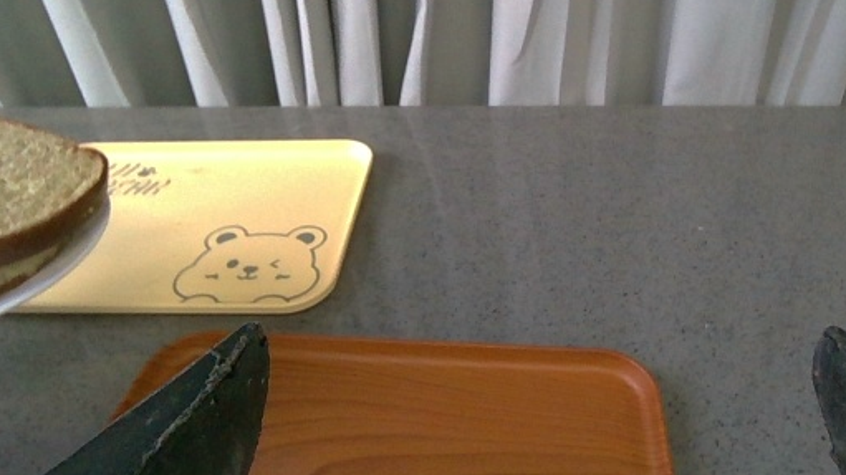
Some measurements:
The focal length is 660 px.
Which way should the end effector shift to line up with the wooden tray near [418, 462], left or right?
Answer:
The wooden tray near [418, 462]? left.
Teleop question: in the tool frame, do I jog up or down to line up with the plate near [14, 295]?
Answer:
It's down.
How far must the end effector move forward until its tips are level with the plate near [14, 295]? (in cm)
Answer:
16.2cm more.
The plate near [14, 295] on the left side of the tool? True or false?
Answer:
True.
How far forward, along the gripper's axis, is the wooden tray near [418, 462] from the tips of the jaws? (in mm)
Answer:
It's 156mm.
